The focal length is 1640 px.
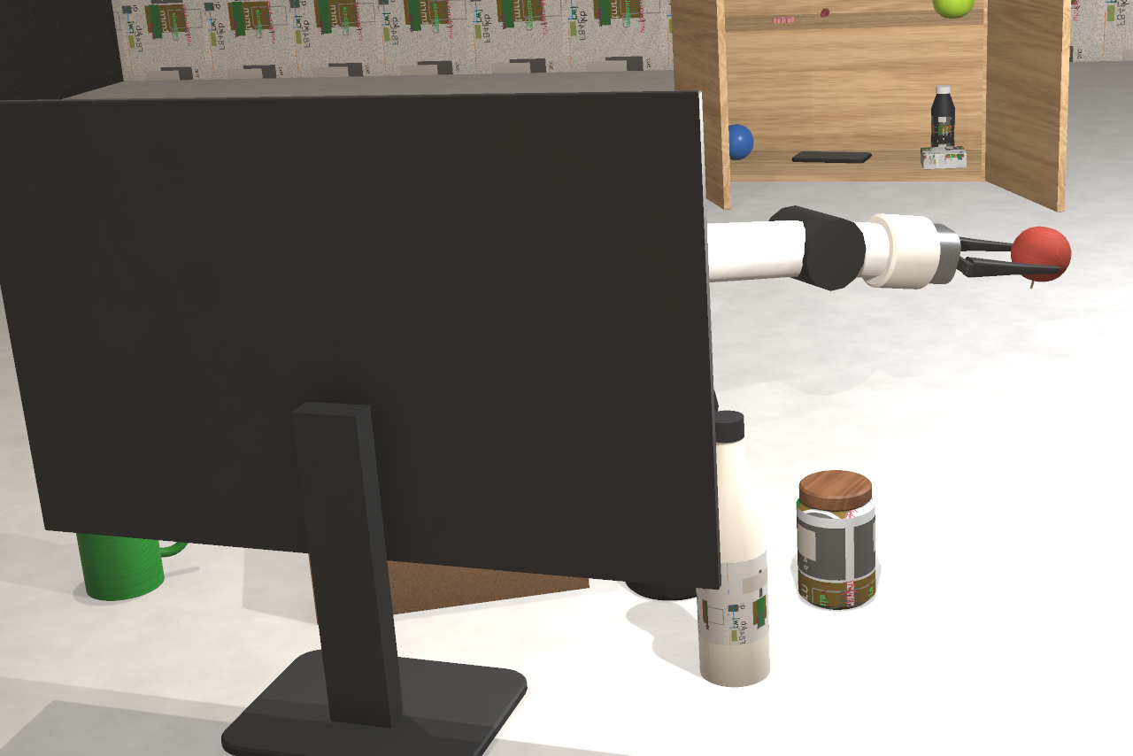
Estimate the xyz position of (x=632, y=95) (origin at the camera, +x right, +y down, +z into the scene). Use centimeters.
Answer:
(4.5, -19.3, 111.9)

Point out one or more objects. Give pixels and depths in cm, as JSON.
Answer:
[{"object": "jar", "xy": [836, 539], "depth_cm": 146.7}]

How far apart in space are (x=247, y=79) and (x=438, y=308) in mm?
4198

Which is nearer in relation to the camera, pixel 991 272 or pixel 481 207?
pixel 481 207

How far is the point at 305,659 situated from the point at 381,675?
0.524 ft

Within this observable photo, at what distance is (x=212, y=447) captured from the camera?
4.363 feet

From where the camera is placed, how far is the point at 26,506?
1.869 meters

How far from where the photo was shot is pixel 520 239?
1181mm

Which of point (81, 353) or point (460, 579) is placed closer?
point (81, 353)

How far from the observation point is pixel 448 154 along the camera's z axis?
117.8 cm

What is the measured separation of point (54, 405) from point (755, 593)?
604 mm

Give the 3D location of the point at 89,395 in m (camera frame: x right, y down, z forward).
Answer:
(-0.394, 0.014, 1.353)

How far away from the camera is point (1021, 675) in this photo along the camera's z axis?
4.469 ft

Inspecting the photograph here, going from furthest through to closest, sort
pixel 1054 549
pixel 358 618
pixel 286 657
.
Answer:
1. pixel 1054 549
2. pixel 286 657
3. pixel 358 618

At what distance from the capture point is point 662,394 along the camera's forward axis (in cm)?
118.4

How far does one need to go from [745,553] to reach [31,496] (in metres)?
0.950

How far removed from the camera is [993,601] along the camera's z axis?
149.1cm

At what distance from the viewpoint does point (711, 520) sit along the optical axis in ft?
3.951
